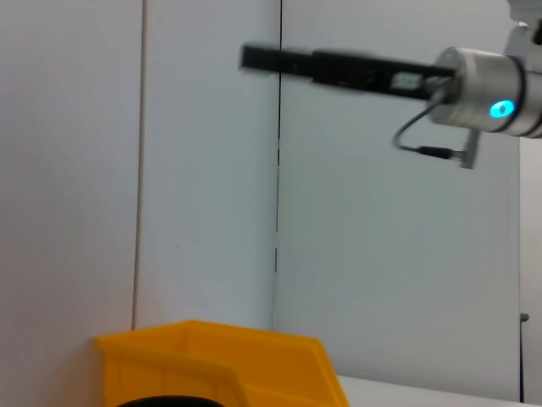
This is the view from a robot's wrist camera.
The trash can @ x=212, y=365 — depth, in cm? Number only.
43.5
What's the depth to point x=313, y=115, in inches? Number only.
36.8
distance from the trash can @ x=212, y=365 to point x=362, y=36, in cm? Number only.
66.5
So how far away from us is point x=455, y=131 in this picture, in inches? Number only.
32.2
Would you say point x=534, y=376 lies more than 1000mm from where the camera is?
yes
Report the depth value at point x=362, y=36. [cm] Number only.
89.8
